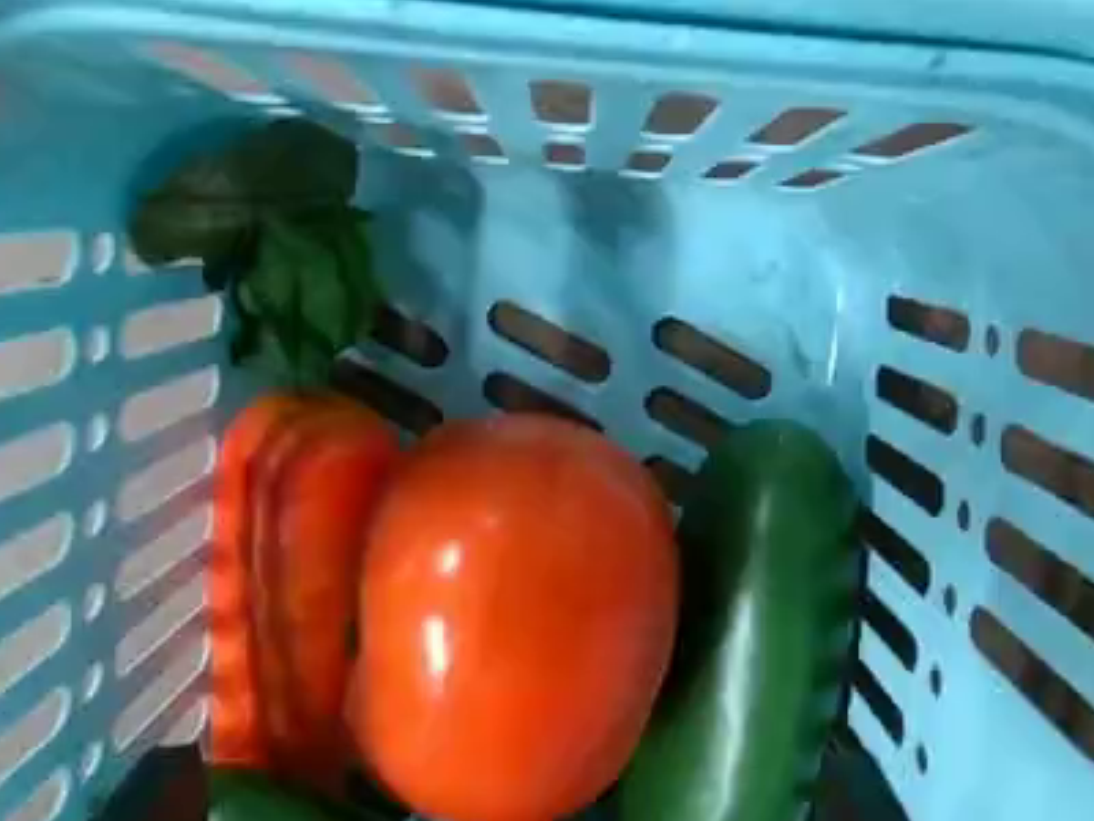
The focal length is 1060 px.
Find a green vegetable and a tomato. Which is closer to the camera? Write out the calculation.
Green vegetable: at (712, 803), depth ≈ 24.1 cm
Tomato: at (523, 556), depth ≈ 20.9 cm
Comparison: 20.9 < 24.1
Answer: tomato
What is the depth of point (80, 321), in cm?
18.6
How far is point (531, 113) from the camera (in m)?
0.167
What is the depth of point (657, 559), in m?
0.225
